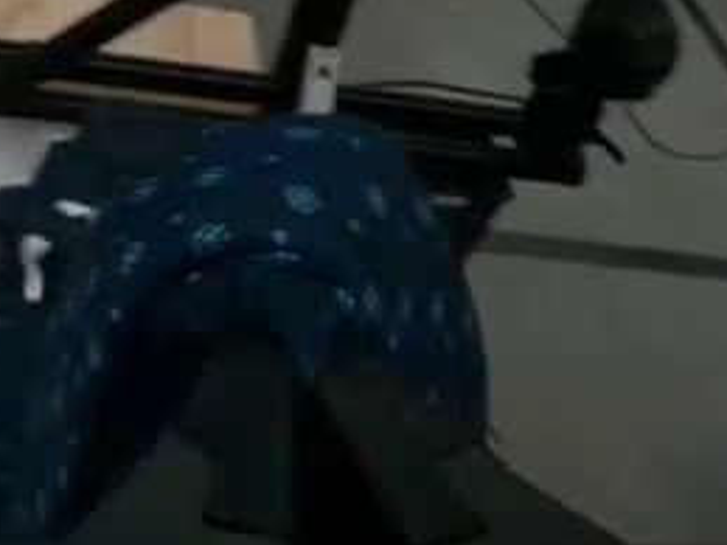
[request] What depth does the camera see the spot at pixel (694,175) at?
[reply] 7.9 ft
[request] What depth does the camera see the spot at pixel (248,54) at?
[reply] 2.6 ft
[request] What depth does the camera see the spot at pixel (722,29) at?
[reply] 9.8 ft
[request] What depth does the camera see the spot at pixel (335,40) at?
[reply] 2.1 ft
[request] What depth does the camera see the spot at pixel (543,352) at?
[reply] 6.1 ft
